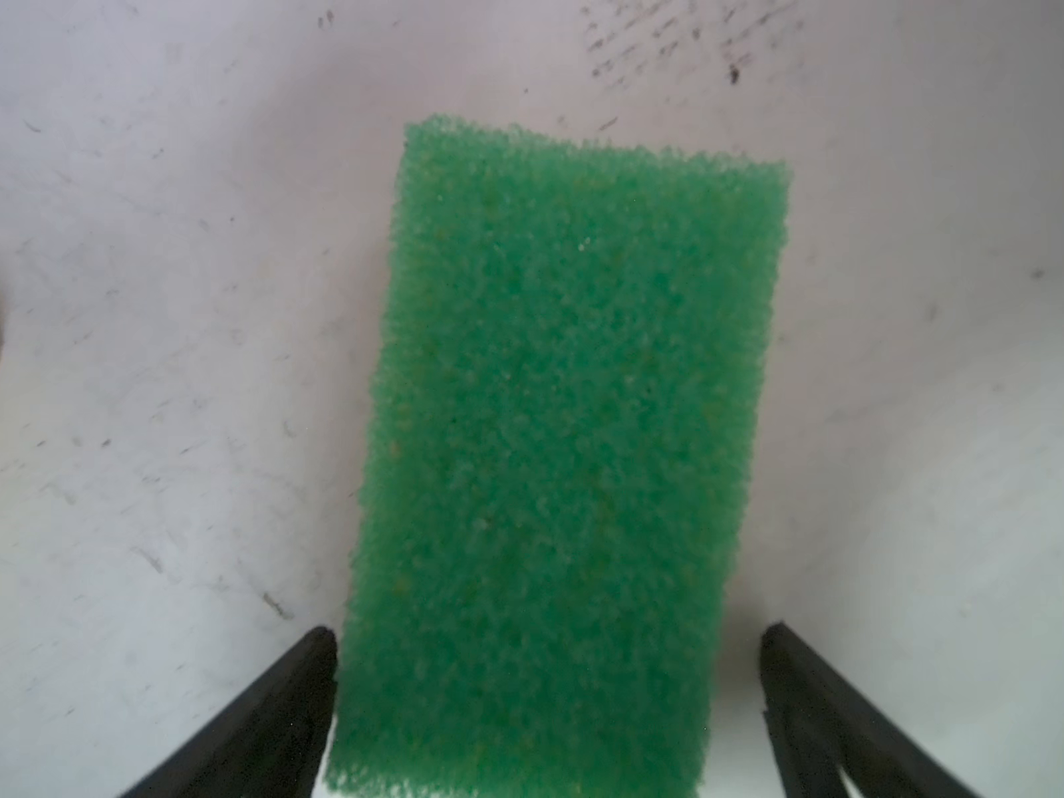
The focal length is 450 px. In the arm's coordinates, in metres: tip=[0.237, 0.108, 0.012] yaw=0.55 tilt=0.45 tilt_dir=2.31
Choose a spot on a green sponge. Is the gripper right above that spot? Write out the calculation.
Green sponge: pixel (558, 225)
Spot straight below the gripper: (546, 634)
Gap right in the picture ≈ 0.003 m
Gap up in the picture ≈ 0.081 m
Picture right, in the arm's axes = (cos(yaw), sin(yaw)) = (cos(0.55), sin(0.55)) = (0.853, 0.523)
Picture up, in the arm's axes = (-sin(yaw), cos(yaw)) = (-0.523, 0.853)
Move = gap right × picture right + gap up × picture up = 0.003 × (0.853, 0.523) + 0.081 × (-0.523, 0.853) = (-0.040, 0.071) m
New position = tip + move = (0.237, 0.108) + (-0.040, 0.071) = (0.197, 0.179) m
Distance to move = √((-0.040)² + 0.071²) = 0.081 m
Lined up (within 0.02 m)? 0.081 ≥ 0.02, so no
